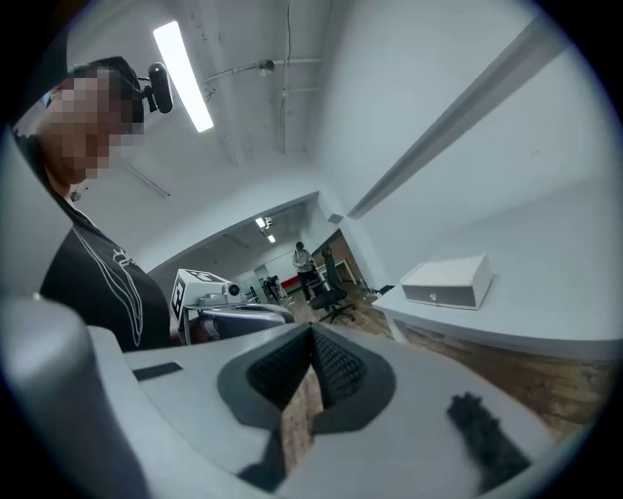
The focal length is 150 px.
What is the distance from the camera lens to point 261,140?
211.7cm

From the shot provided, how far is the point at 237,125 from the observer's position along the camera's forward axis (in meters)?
1.642

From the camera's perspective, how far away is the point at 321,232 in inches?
150.34

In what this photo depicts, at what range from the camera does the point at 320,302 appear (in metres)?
2.046

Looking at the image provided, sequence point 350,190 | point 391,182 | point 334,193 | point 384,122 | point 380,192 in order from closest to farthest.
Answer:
point 384,122
point 391,182
point 380,192
point 350,190
point 334,193

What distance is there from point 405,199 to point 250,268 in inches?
205.33

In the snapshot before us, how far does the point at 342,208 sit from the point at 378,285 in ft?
4.502

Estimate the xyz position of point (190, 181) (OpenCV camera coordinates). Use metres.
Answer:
(-2.201, -1.191, 2.068)

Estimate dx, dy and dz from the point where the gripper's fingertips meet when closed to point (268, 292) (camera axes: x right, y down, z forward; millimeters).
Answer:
(-1646, 1634, 5136)

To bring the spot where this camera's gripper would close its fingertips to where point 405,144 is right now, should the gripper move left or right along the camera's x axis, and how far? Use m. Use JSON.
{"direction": "right", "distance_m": 0.761}

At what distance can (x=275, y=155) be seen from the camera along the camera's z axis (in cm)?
238.1

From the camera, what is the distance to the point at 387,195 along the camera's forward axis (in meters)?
1.528

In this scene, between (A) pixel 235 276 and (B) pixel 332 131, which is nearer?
(B) pixel 332 131

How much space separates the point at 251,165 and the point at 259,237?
3416mm

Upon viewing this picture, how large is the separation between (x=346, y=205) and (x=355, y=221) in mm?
321

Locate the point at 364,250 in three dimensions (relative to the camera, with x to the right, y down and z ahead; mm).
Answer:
(824, 51, 2246)

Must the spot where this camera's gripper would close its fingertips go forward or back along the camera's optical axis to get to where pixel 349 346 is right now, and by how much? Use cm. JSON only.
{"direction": "back", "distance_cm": 3.4}

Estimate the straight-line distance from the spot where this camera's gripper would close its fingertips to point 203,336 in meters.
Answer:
0.147

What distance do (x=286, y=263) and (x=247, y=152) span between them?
3.976 meters

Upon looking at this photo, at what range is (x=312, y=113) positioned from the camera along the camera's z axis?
1.764 m

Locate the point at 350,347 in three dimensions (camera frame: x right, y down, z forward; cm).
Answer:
(2.1, 5.5, 7.1)

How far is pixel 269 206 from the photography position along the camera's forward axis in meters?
2.227

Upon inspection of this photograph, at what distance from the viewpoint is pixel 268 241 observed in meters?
5.442

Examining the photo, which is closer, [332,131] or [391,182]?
[391,182]

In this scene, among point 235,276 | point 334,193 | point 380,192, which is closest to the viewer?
point 380,192

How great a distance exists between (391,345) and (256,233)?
567.4 cm

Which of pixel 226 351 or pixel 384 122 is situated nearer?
pixel 226 351
